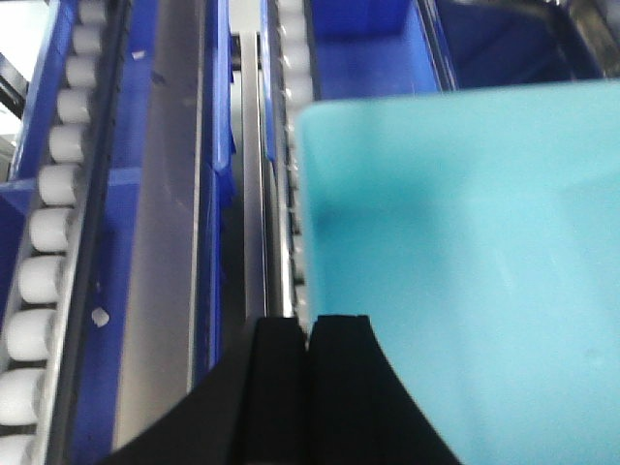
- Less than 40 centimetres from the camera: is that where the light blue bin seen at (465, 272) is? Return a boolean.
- true
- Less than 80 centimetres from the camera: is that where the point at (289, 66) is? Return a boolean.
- true
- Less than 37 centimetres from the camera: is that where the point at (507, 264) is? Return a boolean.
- true
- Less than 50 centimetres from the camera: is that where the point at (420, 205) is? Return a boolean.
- true
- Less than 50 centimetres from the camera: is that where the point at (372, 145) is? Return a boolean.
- true
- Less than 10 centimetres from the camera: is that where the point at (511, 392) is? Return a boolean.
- false
